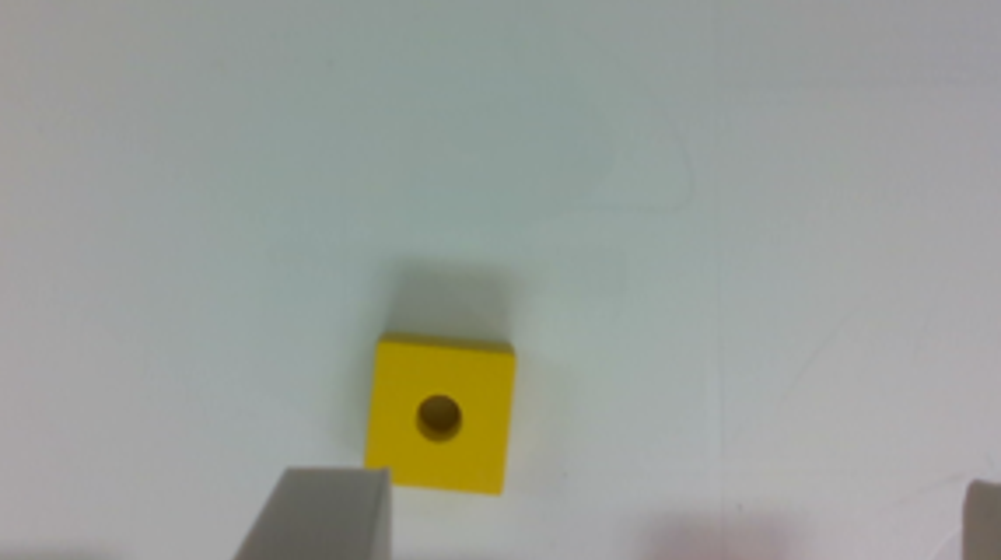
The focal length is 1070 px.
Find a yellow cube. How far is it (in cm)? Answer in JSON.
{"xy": [439, 428], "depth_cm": 38.3}
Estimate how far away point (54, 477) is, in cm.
39.8
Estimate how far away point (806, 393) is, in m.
0.395
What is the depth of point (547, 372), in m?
0.396
